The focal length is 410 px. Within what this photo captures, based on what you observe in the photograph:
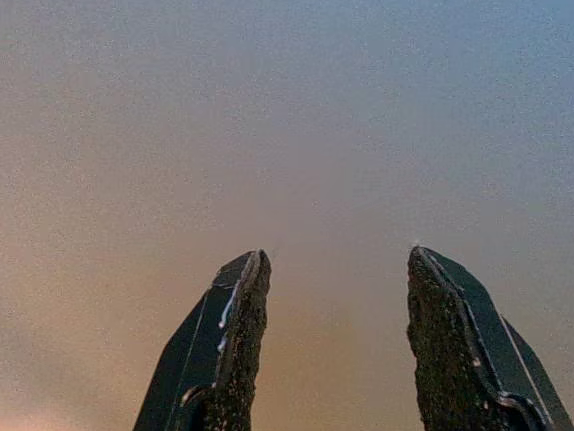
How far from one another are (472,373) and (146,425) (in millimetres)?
53

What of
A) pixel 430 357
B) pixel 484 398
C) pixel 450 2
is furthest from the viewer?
pixel 450 2

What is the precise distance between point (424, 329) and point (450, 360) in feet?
0.056

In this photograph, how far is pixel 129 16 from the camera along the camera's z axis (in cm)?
16.6

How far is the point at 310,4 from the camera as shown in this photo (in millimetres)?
153

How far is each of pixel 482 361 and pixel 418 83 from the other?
121 millimetres

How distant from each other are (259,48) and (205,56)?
0.023 meters

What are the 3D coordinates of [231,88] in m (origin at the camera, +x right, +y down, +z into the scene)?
(-0.024, -0.054, 0.173)

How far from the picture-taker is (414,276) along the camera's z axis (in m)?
0.104

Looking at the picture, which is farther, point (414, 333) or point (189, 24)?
point (189, 24)

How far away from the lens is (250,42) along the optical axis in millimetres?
163

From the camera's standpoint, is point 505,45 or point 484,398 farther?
point 505,45

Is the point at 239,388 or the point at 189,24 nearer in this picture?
the point at 239,388

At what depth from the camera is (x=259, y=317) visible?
4.13 inches

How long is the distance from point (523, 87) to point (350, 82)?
66 mm

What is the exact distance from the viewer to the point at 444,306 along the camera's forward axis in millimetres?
82

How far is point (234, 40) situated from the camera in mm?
164

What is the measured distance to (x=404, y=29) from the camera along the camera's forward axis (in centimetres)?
15.1

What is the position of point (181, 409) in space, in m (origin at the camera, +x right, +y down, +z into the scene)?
(-0.017, 0.031, 0.064)

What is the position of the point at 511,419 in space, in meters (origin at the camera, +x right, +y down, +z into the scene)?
(0.034, 0.031, 0.062)

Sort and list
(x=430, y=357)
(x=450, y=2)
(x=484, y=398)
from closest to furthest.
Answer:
(x=484, y=398) < (x=430, y=357) < (x=450, y=2)

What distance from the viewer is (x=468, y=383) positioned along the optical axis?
6.9cm

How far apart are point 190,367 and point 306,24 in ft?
0.441
